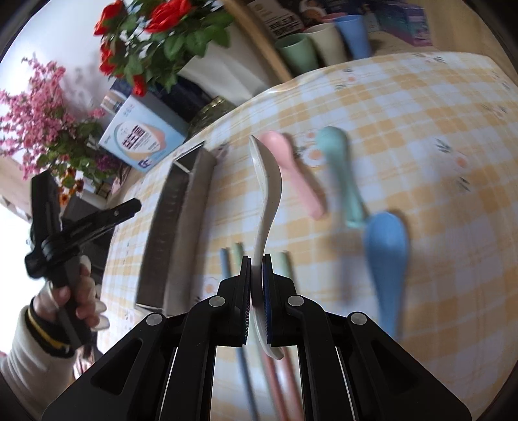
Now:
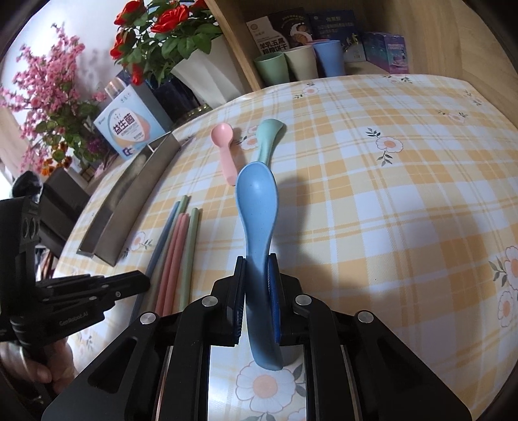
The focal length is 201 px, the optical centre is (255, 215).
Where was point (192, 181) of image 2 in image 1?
[257, 211]
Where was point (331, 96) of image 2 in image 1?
[378, 86]
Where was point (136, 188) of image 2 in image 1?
[186, 226]
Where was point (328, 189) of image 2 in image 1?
[421, 223]
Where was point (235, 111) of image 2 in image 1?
[270, 109]
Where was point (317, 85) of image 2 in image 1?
[355, 70]
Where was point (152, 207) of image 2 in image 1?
[211, 244]
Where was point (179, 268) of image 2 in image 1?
hidden
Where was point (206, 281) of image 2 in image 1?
hidden
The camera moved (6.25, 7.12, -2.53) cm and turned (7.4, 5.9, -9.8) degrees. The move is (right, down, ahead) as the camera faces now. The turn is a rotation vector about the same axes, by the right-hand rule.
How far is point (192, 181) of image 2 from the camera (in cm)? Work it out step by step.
In image 1: (257, 211)
Lens distortion: small
Corrected for the turn = (257, 211) rotated by (-7.4, -5.9, 9.8) degrees = (235, 236)
Parallax in y = 236 - 181 = 55 px
Pixels from centre = 236 - 215 = 21 px
Depth = (focal length * move down - pixels from centre * move ahead) / parallax = (201 * 7.12 - 21 * (-2.53)) / 55 = (1431.12 - (-53.13)) / 55 = 1484.25 / 55 = 27.0 cm
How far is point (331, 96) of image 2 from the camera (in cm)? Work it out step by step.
In image 1: (378, 86)
Lens distortion: too large to triangulate
Depth by eye: about 28.4 cm
